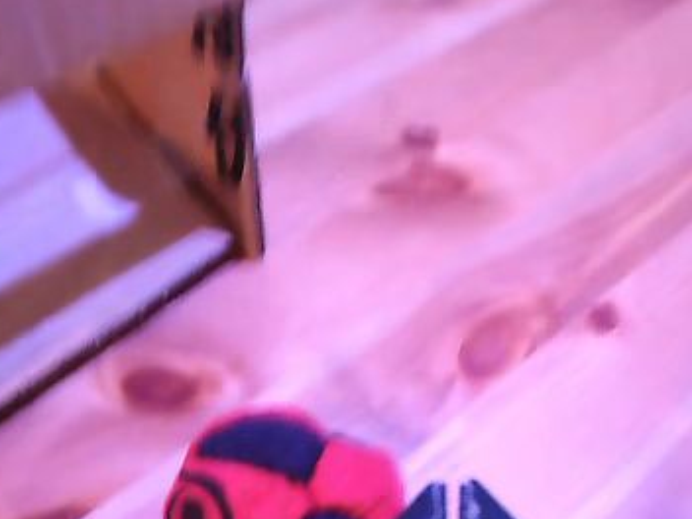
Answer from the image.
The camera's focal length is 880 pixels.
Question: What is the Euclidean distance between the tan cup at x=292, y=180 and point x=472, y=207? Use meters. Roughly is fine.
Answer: Not visible

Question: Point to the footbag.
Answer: x=258, y=506

